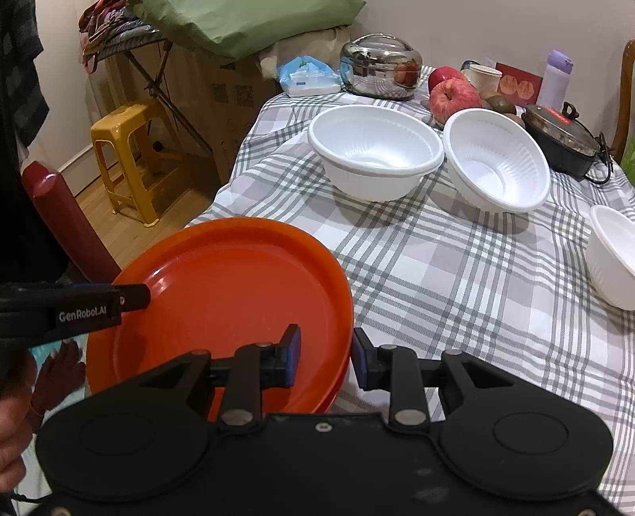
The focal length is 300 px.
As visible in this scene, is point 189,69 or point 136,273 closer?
point 136,273

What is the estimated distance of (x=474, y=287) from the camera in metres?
0.227

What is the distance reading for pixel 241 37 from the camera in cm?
41.3

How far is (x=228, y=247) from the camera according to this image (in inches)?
8.16

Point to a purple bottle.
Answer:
[556,76]

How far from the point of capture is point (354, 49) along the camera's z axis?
424 millimetres

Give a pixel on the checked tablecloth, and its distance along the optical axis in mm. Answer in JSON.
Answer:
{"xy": [457, 278], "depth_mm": 234}

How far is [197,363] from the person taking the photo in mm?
79

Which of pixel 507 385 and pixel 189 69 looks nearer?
pixel 507 385

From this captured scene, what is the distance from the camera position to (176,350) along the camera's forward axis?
0.530 feet

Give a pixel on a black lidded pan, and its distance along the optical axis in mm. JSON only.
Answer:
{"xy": [560, 135], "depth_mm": 318}

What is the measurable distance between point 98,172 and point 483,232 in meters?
2.060

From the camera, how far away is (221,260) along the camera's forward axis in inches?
7.92

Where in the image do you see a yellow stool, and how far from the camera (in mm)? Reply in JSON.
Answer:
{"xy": [131, 159], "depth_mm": 927}

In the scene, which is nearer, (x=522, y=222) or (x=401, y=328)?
(x=401, y=328)

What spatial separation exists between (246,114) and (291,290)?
2.179ft

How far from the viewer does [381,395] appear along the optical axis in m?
0.181

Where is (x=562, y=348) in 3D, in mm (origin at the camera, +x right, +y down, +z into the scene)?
(201, 74, 184)

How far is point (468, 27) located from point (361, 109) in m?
0.632

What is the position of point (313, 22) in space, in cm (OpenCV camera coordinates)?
(-2.8, -54.6, 51.5)

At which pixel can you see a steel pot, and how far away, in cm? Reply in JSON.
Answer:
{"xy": [379, 68], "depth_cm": 42.8}

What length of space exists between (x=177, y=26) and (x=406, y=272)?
59.7 cm
